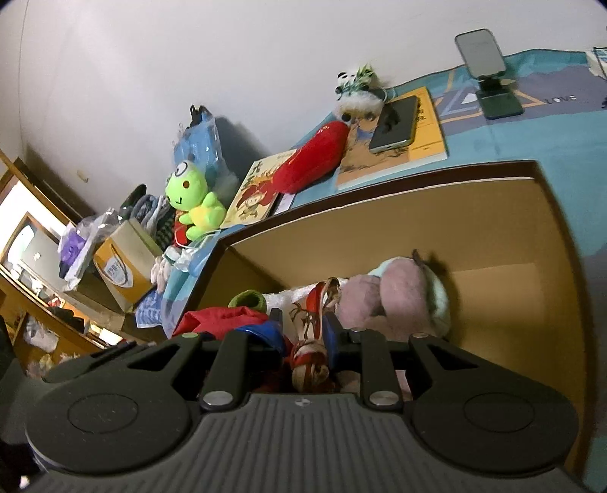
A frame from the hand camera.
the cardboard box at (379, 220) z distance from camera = 22.5 centimeters.
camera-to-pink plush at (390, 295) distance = 19.7 centimeters.
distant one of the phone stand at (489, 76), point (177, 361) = The phone stand at (489, 76).
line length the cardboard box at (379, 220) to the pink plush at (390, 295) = 6.4 centimeters.
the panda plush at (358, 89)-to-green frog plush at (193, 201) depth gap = 12.0 centimeters.
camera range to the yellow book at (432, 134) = 35.6 centimeters.
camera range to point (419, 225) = 21.2 centimeters.
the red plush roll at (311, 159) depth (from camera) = 46.4 centimeters.
